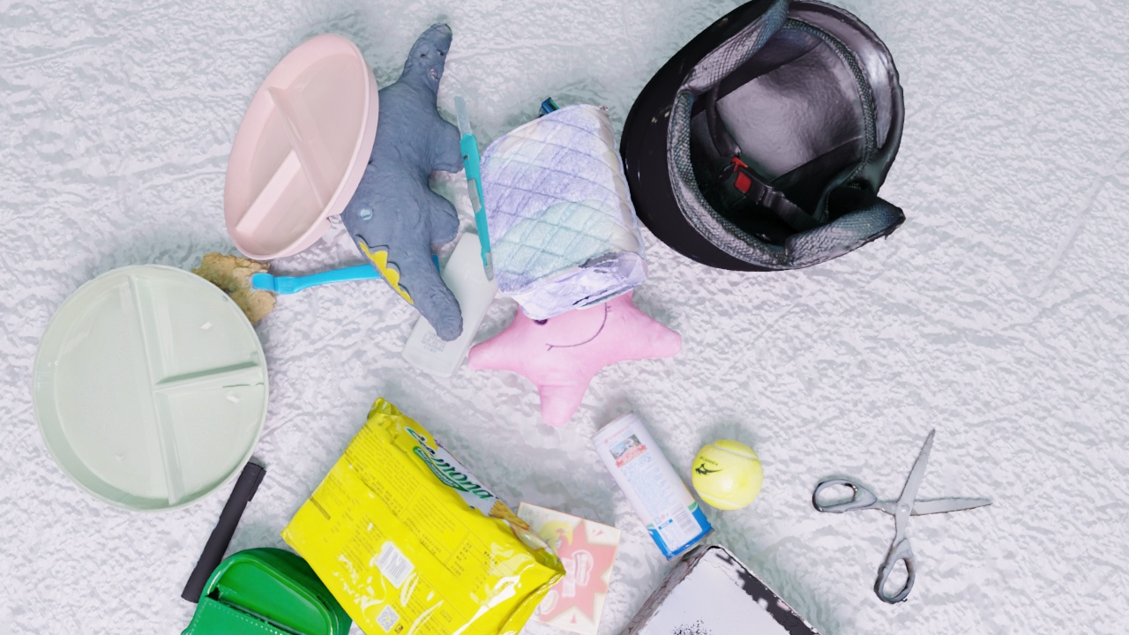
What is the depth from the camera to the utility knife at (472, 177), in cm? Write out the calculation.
Opposite edges: (460, 96), (493, 277)
Real span across the line of sight ≈ 18.4 cm
Span in pixels = sqrt((493 - 460)^2 + (277 - 96)^2) = 184 px
Focal length ≈ 810 px
Distance = focal length * real span / span in pixels = 810 * 18.4 / 184 = 81.0 cm
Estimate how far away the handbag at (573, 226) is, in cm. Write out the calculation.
Opposite edges: (534, 119), (586, 308)
Real span across the line of sight ≈ 18.3 cm
Span in pixels = sqrt((586 - 534)^2 + (308 - 119)^2) = 196 px
Distance = focal length * real span / span in pixels = 810 * 18.3 / 196 = 75.6 cm
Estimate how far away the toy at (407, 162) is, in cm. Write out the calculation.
Opposite edges: (445, 23), (445, 341)
Real span across the line of sight ≈ 31.7 cm
Span in pixels = 341 - 23 = 318 px
Distance = focal length * real span / span in pixels = 810 * 31.7 / 318 = 80.7 cm
